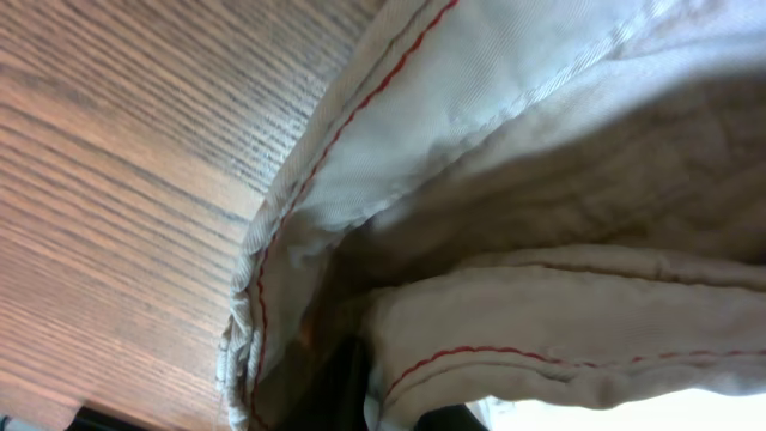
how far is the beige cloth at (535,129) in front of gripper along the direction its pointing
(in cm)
About 2.6 centimeters, forward only.

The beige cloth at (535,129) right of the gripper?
Yes.

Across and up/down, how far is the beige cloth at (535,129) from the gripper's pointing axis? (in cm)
It's 3.9 centimeters right and 4.9 centimeters up.

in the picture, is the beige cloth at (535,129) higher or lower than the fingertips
The beige cloth at (535,129) is higher in the picture.

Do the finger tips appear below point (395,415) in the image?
No.

